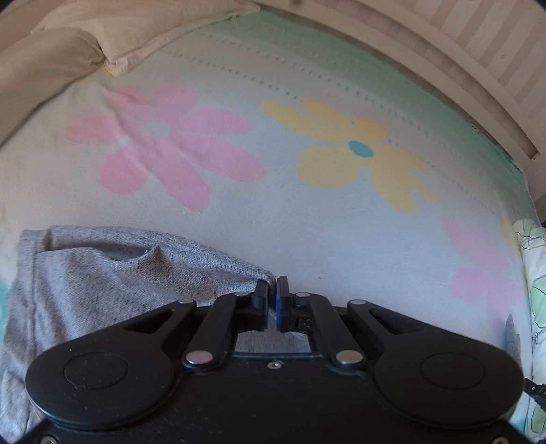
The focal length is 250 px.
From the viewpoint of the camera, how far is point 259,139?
1.235ft

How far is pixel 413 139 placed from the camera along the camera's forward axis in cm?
55.7

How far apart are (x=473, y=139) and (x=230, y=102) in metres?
0.96

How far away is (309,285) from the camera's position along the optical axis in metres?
0.28

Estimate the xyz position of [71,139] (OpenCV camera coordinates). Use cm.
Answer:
(-29.9, -12.0, 27.2)

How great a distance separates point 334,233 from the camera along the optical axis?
323 mm

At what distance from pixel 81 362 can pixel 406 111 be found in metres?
0.83

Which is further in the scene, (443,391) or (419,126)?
(419,126)

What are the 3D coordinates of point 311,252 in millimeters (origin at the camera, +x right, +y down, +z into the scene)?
(38, 34, 298)

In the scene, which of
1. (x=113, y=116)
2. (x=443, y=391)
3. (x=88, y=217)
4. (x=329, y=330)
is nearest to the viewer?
(x=443, y=391)

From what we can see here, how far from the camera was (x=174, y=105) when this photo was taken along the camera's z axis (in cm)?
36.6

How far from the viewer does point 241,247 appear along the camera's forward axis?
10.81 inches

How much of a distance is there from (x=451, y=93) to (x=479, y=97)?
16.5 cm

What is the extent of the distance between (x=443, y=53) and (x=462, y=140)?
0.43 metres

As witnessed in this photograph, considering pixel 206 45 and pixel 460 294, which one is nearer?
pixel 460 294

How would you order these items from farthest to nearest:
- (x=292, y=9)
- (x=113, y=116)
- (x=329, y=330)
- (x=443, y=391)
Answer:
(x=292, y=9)
(x=113, y=116)
(x=329, y=330)
(x=443, y=391)

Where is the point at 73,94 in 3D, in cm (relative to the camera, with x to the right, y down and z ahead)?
(-37.2, -23.3, 31.8)

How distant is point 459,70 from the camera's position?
0.77 m

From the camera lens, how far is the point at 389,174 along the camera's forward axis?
43.5 cm

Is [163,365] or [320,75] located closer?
[163,365]

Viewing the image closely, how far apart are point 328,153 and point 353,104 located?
0.765 ft

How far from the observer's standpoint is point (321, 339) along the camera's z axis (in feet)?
0.23

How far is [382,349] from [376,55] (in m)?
1.16
